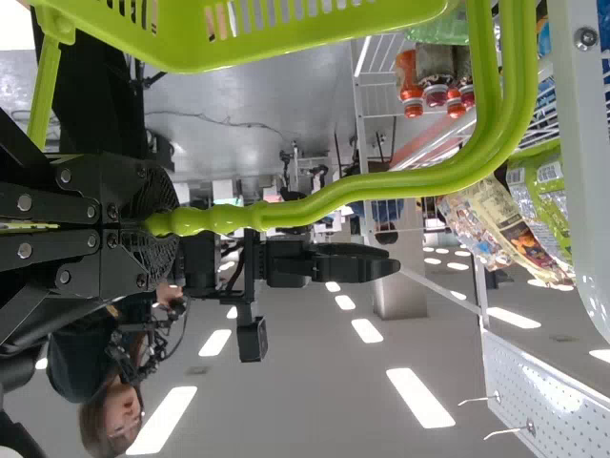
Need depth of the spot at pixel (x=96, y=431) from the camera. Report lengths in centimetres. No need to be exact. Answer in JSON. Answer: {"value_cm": 126}
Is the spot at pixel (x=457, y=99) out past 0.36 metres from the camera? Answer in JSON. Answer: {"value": true}
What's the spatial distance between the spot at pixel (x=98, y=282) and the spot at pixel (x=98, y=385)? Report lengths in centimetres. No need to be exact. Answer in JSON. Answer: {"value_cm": 140}
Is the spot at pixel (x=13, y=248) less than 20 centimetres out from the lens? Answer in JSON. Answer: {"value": true}
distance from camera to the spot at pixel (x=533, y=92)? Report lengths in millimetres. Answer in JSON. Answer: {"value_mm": 142}
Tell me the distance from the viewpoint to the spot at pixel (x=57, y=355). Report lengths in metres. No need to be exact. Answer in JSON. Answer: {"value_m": 1.25}
